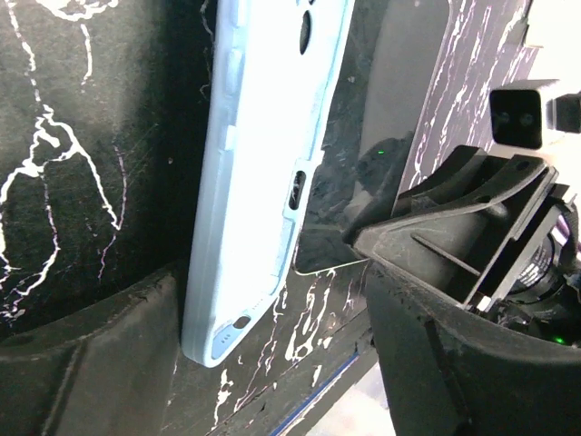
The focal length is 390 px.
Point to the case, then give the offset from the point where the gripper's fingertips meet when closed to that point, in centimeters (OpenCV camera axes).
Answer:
(257, 173), offset (-0.5, -3.4, -1.8)

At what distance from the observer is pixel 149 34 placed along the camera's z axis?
104 mm

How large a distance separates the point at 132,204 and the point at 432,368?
0.10m

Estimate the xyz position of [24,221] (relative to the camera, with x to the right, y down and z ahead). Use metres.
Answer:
(-0.067, 0.001, 0.097)

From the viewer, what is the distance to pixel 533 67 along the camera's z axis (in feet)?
2.04

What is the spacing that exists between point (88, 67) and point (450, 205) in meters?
0.20

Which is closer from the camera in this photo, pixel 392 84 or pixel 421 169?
pixel 392 84

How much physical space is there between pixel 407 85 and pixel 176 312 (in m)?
0.20

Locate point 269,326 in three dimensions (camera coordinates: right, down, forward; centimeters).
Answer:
(-1.2, 6.3, 22.8)

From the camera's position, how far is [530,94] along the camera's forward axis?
253 mm

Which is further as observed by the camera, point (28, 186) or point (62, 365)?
point (28, 186)

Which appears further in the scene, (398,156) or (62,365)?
(398,156)

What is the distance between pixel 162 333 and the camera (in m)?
0.12

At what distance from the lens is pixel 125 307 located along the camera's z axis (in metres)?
0.10

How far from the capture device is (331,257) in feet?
0.82

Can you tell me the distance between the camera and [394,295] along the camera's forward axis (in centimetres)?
11.7

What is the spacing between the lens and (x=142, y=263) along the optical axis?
0.13 metres

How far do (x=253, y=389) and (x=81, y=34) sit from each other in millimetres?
217
